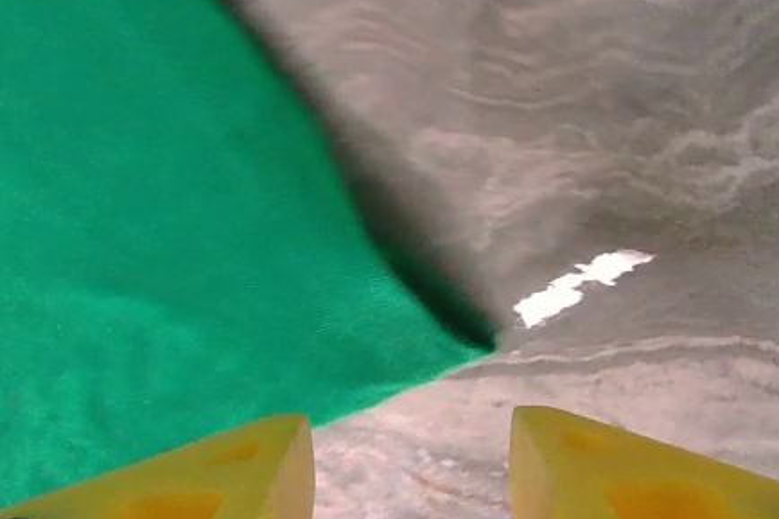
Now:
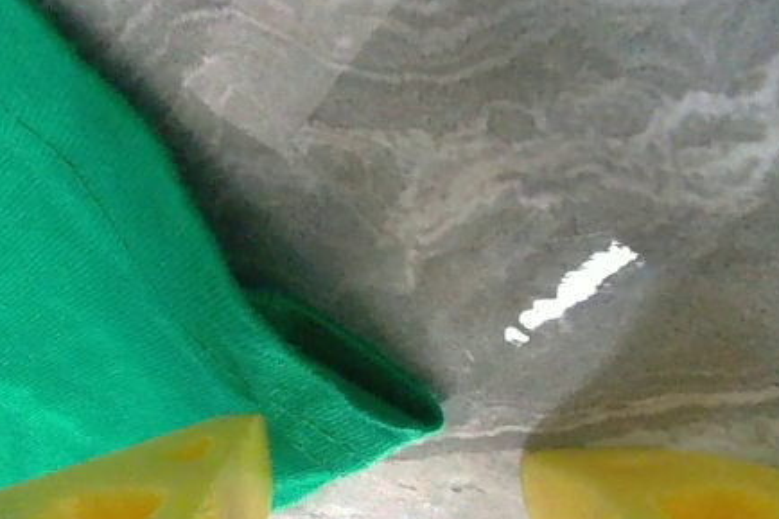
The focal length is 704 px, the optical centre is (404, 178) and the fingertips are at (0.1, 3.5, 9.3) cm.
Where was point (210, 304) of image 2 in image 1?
[332, 249]
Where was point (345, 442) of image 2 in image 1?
[419, 360]
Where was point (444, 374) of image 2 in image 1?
[501, 313]
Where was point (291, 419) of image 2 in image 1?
[380, 340]
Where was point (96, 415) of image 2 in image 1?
[217, 332]
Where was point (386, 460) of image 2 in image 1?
[448, 377]
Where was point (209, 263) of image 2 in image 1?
[342, 216]
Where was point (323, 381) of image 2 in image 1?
[409, 313]
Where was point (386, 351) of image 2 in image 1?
[461, 292]
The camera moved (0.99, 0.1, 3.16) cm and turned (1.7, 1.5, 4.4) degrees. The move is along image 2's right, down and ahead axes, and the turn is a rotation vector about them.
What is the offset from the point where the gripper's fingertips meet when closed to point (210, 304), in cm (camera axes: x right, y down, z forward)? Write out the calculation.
Same point in image 1: (332, 249)
Lens distortion: small
With the camera's turn undone = (332, 249) rotated by (-1.7, -1.5, -4.4) degrees = (320, 276)
Shift in x = 320 - 210 = 110 px
Pixels from centre = 320 - 404 = -84 px
Depth = (focal length · move right - pixels from centre · move ahead) / shift = (704 · 0.99 - (-84) · 3.16) / 110 = (696.96 - (-265.44)) / 110 = 962.4 / 110 = 8.7 cm
Right of the camera = (x - centre x) · depth / focal length = (210 - 404) · 8.7 / 704 = -2.4 cm
Down from the camera = (y - centre y) · depth / focal length = (304 - 178) · 8.7 / 704 = 1.6 cm
From the fingertips = (right, down, depth) - fingertips = (-2.4, 1.6, 8.7) - (0.1, 3.5, 9.3) = (-2.5, -1.9, -0.6) cm
Between the fingers? no
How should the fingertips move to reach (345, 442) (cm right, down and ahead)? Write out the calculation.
Same point in image 1: (419, 360)
Lens distortion: small
With the camera's turn undone = (419, 360) rotated by (-1.7, -1.5, -4.4) degrees = (415, 381)
Shift in x = 415 - 345 = 70 px
Pixels from centre = 415 - 404 = 11 px
Depth = (focal length · move right - pixels from centre · move ahead) / shift = (704 · 0.99 - 11 · 3.16) / 70 = (696.96 - 34.76) / 70 = 662.2 / 70 = 9.5 cm
Right of the camera = (x - centre x) · depth / focal length = (345 - 404) · 9.5 / 704 = -0.8 cm
Down from the camera = (y - centre y) · depth / focal length = (442 - 178) · 9.5 / 704 = 3.6 cm
From the fingertips = (right, down, depth) - fingertips = (-0.8, 3.6, 9.5) - (0.1, 3.5, 9.3) = (-0.9, 0.1, 0.2) cm
Between the fingers? yes
